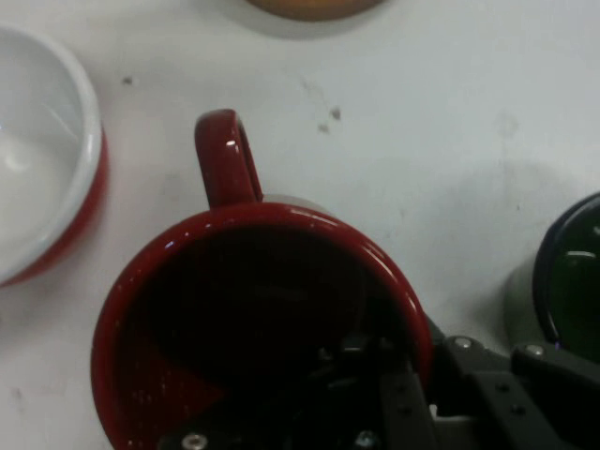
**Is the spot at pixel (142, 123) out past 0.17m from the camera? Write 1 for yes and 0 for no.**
1

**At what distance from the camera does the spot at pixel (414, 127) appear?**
Around 32.1cm.

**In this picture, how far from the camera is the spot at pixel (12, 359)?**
Around 30.8cm.

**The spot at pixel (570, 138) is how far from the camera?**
Around 31.2cm.

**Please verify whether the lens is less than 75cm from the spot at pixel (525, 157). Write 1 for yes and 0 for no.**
1

